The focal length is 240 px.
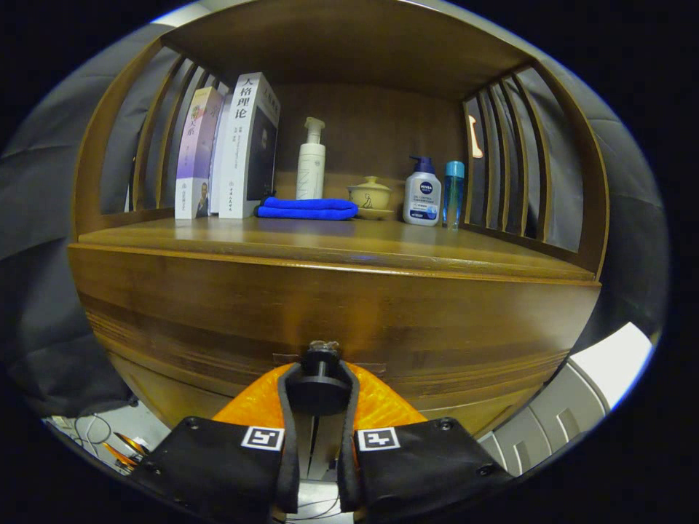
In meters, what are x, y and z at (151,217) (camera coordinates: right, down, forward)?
(-0.267, -0.075, 0.237)

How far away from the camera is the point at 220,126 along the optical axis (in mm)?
248

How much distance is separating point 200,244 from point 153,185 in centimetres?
24.5

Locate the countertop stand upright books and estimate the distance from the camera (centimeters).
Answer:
(231, 149), 24.5 centimeters

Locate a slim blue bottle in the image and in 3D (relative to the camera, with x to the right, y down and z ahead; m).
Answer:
[453, 193], at (0.186, -0.139, 0.377)

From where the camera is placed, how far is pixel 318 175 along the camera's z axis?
351 millimetres

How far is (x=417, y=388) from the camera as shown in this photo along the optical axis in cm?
13.8

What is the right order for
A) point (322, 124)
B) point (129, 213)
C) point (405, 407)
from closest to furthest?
1. point (405, 407)
2. point (129, 213)
3. point (322, 124)

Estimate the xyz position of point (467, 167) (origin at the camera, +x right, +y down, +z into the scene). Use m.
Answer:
(0.257, -0.234, 0.430)

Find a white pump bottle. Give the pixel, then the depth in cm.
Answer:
[311,161], 33.9 cm

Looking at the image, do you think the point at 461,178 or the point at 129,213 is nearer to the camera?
the point at 129,213

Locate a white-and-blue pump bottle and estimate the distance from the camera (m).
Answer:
(422, 193), 0.370 m

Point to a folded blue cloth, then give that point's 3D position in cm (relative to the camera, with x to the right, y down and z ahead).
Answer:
(308, 209), at (-5.3, -8.1, 30.6)

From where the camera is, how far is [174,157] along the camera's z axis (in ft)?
0.81

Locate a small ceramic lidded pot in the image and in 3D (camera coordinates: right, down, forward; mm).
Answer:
[370,195], at (35, -121, 366)

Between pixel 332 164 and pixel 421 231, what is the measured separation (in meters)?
0.27

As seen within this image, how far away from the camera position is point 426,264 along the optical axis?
0.12 metres

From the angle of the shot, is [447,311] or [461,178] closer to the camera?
[447,311]

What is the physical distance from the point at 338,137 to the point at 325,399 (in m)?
0.49

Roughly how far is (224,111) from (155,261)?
11.37 inches

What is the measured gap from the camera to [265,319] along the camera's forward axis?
0.12 metres

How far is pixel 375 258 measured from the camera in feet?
0.41

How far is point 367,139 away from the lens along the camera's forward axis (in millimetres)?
426
